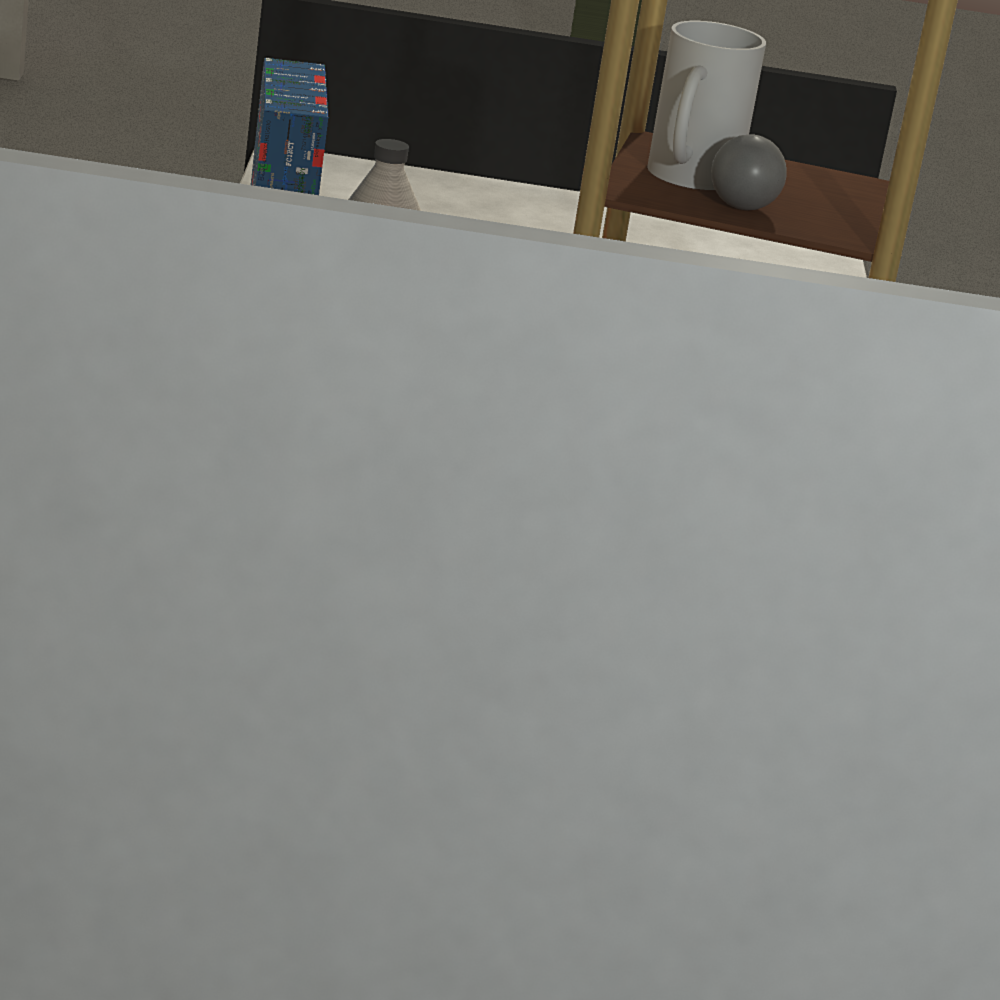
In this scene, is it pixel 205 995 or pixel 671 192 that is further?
pixel 671 192

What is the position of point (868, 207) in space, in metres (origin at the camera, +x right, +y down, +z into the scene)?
(0.286, -0.227, 2.056)

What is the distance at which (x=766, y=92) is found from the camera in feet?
9.435

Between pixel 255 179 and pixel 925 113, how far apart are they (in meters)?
0.744

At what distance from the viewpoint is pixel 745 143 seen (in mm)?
1978

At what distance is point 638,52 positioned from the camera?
2.117 meters

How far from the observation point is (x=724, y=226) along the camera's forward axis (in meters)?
1.973

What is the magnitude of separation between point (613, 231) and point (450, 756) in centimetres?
78.1

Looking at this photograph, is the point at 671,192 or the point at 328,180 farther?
the point at 328,180

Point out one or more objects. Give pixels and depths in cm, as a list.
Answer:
- ball [748, 172]: 197.0 cm

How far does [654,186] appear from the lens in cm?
202.7

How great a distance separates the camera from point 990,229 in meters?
4.992

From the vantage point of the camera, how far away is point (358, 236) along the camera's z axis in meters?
1.370

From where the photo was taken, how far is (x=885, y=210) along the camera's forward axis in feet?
6.353

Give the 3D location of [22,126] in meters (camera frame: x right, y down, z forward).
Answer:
(-0.853, -0.667, 4.733)

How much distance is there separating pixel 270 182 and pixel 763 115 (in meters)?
0.709

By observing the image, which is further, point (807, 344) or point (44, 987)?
point (44, 987)

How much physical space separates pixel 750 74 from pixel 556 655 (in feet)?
2.277
